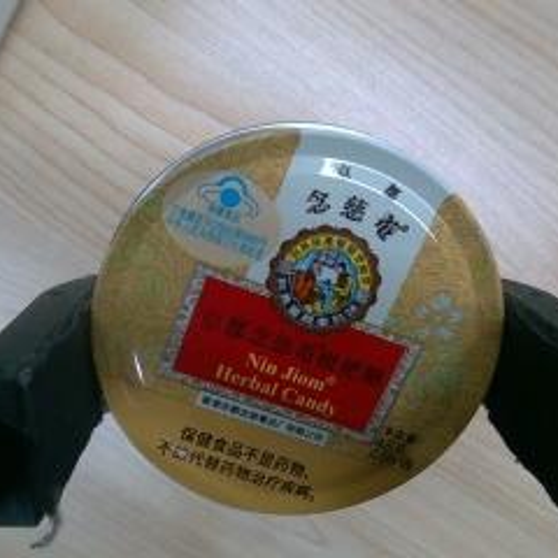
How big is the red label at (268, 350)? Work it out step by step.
Actual span ≈ 3.1 cm
Edges: (188, 322), (383, 392)
Span in the image = √((383 - 188)² + (392 - 322)²) = 207 px
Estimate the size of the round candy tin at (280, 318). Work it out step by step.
Actual span ≈ 6.0 cm
Edges: (94, 318), (501, 318)
Span in the image = 501 - 94 = 407 px
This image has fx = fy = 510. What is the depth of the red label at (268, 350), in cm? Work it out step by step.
Distance = focal length × actual span / span in the image = 510 × 3.1 / 207 = 7.6 cm
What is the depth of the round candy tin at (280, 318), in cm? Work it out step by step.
Distance = focal length × actual span / span in the image = 510 × 6.0 / 407 = 7.5 cm
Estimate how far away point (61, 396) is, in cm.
7.2
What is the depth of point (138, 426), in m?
0.077
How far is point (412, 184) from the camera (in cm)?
6.9
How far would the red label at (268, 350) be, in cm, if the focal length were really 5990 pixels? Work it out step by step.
Distance = focal length × actual span / span in the image = 5990 × 3.1 / 207 = 89.7 cm
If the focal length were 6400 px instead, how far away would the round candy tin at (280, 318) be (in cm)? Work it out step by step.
Distance = focal length × actual span / span in the image = 6400 × 6.0 / 407 = 94.3 cm
